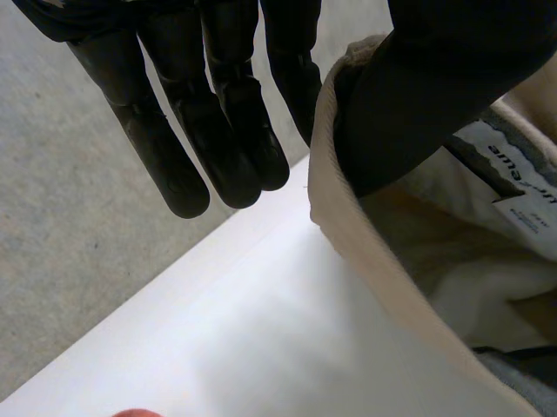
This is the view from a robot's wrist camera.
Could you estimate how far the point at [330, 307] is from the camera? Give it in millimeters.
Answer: around 283 millimeters
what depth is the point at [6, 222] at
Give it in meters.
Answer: around 0.469 meters
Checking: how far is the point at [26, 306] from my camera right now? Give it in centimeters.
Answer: around 48.7 centimeters
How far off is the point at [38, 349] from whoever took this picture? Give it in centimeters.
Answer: around 49.8 centimeters
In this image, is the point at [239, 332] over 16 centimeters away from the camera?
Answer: yep
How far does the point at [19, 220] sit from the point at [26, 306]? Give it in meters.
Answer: around 0.125 meters
